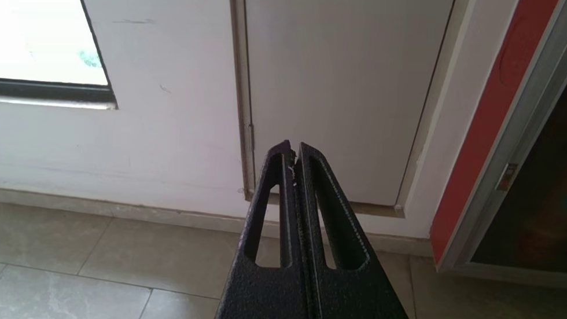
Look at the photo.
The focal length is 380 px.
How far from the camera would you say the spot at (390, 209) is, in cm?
Approximately 133.4 cm.
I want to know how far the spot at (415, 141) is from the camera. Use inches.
Approximately 45.7 in.
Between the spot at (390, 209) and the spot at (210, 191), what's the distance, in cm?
Approximately 64.2 cm.
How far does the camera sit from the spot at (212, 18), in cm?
Approximately 97.6 cm.
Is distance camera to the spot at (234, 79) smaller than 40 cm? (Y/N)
N.
